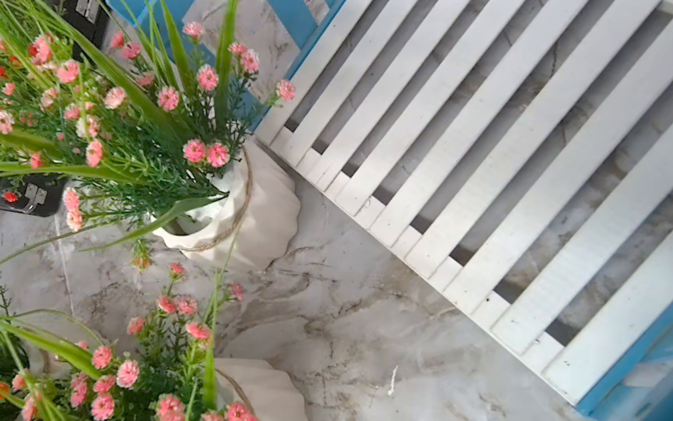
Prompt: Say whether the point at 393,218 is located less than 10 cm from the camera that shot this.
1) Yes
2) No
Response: 2)

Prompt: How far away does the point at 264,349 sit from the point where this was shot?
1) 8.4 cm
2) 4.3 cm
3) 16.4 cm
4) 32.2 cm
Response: 4)

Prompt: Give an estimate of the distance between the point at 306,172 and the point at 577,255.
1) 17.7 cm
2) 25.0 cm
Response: 1)

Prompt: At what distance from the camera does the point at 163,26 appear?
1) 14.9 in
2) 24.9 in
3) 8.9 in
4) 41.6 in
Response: 3)

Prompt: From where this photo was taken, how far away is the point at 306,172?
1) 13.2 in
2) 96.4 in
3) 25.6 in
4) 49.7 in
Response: 1)

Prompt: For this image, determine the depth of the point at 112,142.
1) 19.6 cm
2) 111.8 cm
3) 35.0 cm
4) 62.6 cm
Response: 1)

